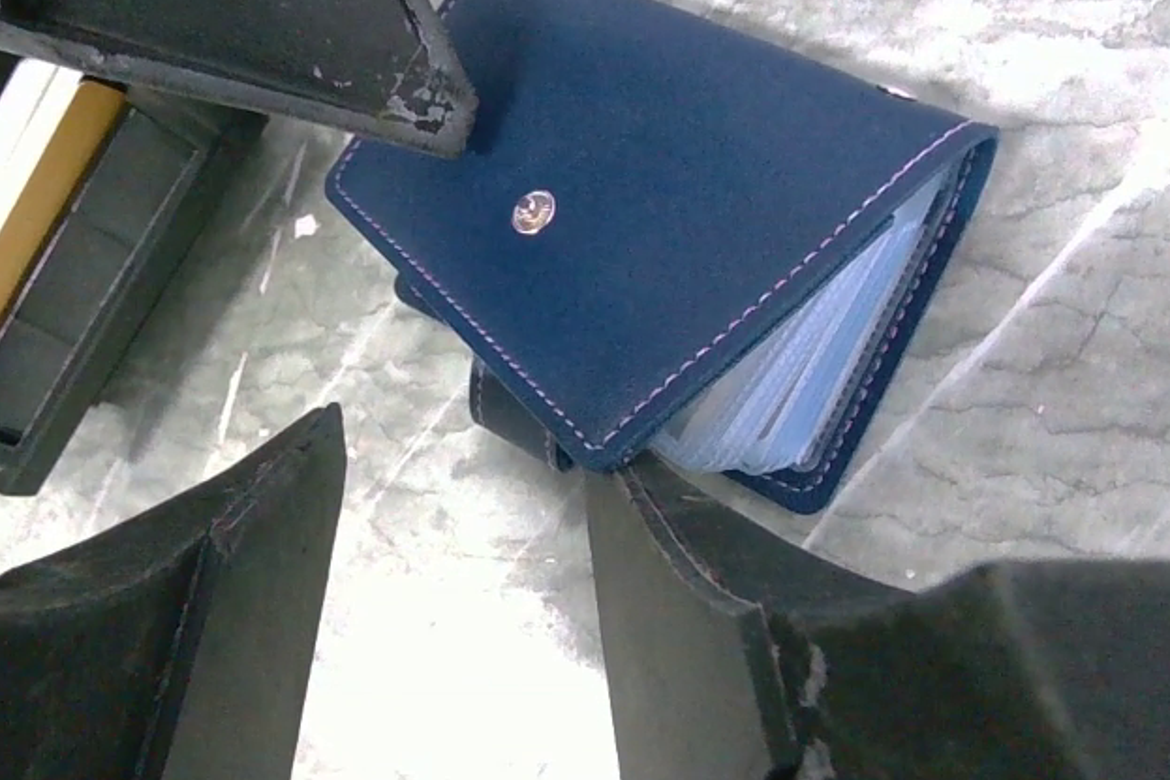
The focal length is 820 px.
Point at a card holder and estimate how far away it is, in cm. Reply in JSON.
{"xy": [673, 247], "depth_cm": 12.8}
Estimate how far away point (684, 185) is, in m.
0.132
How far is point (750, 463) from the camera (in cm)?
13.7
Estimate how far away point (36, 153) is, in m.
0.181
